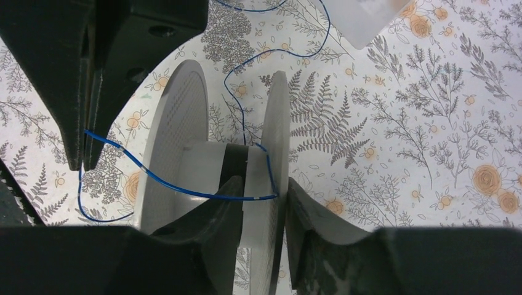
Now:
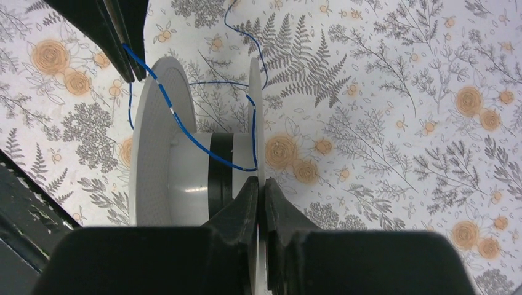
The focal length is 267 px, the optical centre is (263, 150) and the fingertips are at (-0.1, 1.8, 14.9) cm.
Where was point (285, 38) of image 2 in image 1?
[308, 94]
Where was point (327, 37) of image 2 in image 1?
[350, 99]
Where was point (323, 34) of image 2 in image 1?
[346, 95]
